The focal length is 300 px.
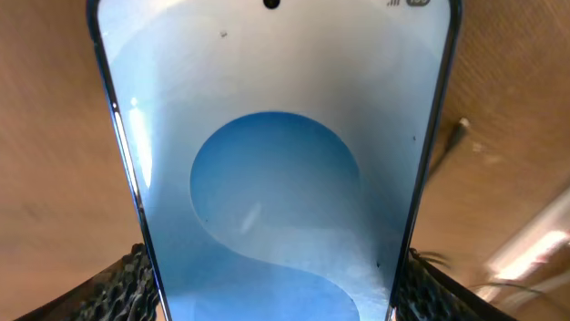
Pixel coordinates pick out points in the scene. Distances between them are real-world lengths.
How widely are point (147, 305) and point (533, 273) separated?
2.412 feet

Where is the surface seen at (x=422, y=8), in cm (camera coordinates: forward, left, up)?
(6.1, -2.8, 3.1)

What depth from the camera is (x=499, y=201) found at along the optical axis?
13.78 inches

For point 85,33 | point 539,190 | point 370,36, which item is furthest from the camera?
point 539,190

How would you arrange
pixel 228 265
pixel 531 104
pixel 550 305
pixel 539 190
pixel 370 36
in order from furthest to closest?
pixel 550 305 > pixel 539 190 > pixel 531 104 > pixel 228 265 > pixel 370 36

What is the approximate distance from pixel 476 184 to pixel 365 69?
308mm

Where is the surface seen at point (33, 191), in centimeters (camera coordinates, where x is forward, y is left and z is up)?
(15.1, 13.0, -1.6)

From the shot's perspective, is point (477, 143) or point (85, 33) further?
point (477, 143)

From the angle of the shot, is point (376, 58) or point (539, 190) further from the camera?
point (539, 190)

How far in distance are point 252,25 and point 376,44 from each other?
27 mm

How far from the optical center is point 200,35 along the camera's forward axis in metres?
0.063

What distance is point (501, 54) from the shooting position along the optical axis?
0.712 ft

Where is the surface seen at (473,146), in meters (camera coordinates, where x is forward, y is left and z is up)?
(0.268, -0.172, 0.013)

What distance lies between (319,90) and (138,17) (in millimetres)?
42

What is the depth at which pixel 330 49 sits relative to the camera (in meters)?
0.064

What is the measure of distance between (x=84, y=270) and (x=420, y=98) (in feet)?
0.719

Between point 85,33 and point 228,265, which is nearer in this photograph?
point 228,265

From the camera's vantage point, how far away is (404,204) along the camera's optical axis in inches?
3.18

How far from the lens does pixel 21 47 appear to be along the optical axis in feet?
0.387

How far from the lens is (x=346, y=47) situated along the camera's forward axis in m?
0.064

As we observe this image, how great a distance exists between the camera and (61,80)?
0.129 meters

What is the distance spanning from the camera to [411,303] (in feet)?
0.278

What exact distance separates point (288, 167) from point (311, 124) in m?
0.013
